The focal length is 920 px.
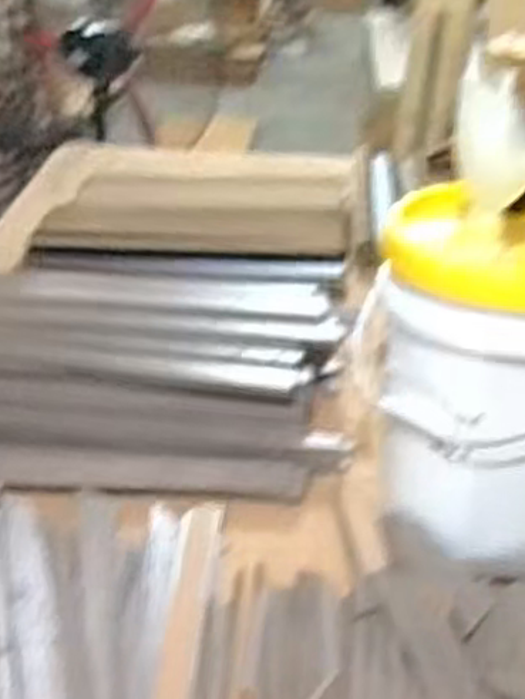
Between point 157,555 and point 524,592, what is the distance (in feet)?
1.396

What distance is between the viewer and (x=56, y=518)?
1113 millimetres

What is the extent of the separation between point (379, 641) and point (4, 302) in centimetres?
77.6

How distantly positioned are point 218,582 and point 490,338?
40.5 centimetres

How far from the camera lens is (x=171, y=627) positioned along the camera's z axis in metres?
0.968

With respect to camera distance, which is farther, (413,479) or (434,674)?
(413,479)

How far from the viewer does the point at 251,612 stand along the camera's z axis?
983 millimetres

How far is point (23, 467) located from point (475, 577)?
0.582m

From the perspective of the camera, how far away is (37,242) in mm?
1777

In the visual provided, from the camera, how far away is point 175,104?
2.653 m

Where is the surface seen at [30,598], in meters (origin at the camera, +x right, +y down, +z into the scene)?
(-0.251, 0.270, 0.985)

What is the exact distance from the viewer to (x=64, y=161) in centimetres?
231.3

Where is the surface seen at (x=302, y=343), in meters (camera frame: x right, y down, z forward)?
(0.058, -0.005, 1.338)

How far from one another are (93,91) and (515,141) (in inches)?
70.81

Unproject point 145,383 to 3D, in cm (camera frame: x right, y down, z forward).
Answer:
(-16.1, 5.0, 129.6)

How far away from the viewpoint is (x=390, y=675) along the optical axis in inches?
35.12

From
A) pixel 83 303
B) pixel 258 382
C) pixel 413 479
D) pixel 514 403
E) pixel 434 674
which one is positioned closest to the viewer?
pixel 434 674

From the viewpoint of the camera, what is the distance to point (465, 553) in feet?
3.438

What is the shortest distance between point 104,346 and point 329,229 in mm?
727

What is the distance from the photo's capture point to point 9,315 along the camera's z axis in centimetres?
136.6

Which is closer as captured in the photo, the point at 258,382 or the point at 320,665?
the point at 320,665

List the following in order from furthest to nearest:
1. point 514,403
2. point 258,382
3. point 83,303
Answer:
point 83,303 > point 258,382 > point 514,403

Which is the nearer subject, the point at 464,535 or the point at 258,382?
the point at 464,535
